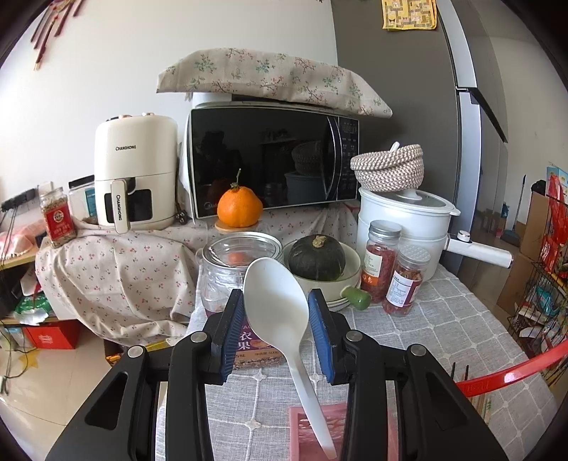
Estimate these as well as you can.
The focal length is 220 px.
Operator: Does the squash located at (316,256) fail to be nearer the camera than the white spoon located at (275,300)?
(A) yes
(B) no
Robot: A
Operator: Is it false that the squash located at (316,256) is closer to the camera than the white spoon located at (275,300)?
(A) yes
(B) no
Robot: A
